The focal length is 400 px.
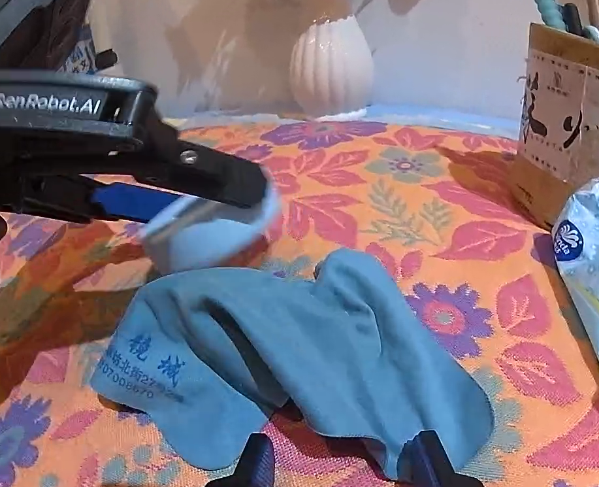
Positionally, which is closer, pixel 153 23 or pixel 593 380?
pixel 593 380

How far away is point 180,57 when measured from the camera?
0.571m

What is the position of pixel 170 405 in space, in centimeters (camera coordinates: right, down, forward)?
(-4.7, 5.5, 12.9)

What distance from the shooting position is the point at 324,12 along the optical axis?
14.67 inches

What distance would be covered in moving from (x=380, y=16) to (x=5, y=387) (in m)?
0.511

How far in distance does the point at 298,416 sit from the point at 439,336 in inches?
2.54

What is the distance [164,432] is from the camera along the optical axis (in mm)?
125

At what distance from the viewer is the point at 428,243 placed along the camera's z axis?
0.205 meters

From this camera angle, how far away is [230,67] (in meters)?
0.553

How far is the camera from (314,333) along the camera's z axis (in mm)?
126

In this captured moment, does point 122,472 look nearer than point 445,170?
Yes

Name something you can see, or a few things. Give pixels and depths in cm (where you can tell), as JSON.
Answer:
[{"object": "crumpled blue cloth", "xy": [309, 350], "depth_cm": 12.2}, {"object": "ring", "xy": [211, 242]}, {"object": "pen holder", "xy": [590, 141], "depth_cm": 16.8}]

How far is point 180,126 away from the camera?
505mm

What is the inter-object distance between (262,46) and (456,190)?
39.1 centimetres

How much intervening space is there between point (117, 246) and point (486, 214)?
0.232 metres

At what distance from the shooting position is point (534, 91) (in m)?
0.194

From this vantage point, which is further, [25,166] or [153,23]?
[153,23]

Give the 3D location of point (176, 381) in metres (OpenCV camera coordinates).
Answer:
(-0.044, 0.046, 0.129)
